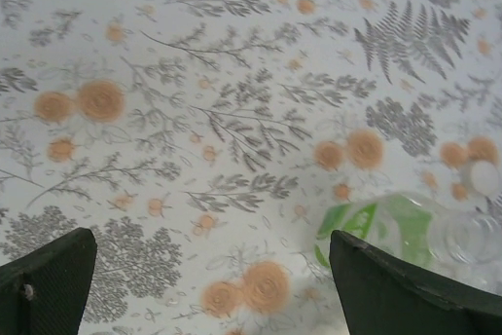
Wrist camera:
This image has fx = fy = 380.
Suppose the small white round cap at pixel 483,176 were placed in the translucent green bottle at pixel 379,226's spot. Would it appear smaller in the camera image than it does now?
no
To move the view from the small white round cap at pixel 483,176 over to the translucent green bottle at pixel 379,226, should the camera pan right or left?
left
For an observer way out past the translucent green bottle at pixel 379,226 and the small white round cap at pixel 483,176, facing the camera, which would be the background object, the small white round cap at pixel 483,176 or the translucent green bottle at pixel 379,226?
the translucent green bottle
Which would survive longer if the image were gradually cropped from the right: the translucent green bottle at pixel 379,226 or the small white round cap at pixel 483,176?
the translucent green bottle
